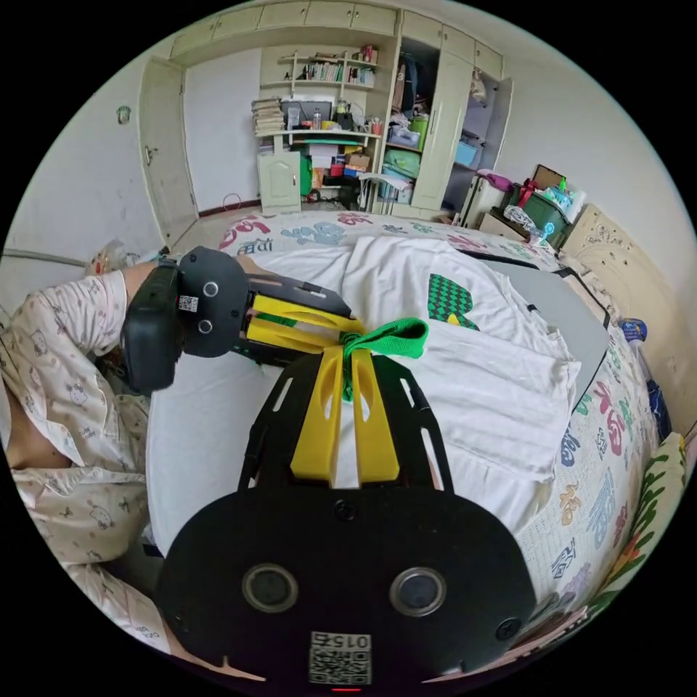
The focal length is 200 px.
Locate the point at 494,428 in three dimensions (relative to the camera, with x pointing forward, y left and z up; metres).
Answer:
(0.252, -0.225, -0.117)

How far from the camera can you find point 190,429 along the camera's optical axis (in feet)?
0.735

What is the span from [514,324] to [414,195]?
3.050m

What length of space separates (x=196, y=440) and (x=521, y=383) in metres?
0.545

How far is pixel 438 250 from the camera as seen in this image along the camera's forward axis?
57.9 cm

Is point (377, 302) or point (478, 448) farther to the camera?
point (377, 302)

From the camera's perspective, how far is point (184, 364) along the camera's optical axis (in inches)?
11.07

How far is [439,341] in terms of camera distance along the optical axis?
0.340m

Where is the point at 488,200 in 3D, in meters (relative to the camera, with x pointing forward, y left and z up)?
(1.717, -1.729, 1.848)

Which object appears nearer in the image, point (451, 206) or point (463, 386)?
point (463, 386)

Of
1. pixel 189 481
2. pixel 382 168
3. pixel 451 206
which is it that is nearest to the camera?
pixel 189 481

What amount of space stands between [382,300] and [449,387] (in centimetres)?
20.3

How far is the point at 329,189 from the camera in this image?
2633mm

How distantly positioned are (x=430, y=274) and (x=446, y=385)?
33.1 cm

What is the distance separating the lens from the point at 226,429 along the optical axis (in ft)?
0.762

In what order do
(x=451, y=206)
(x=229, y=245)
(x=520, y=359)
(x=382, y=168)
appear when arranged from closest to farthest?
1. (x=520, y=359)
2. (x=229, y=245)
3. (x=382, y=168)
4. (x=451, y=206)

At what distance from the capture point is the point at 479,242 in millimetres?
855

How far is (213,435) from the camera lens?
0.225m

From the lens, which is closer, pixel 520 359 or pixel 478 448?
pixel 478 448

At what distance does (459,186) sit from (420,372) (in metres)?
3.730

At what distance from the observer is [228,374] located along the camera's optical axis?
0.918 ft

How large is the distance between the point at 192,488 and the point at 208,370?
0.577 ft

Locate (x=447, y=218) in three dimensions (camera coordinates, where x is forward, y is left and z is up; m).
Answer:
(2.594, -1.577, 2.097)
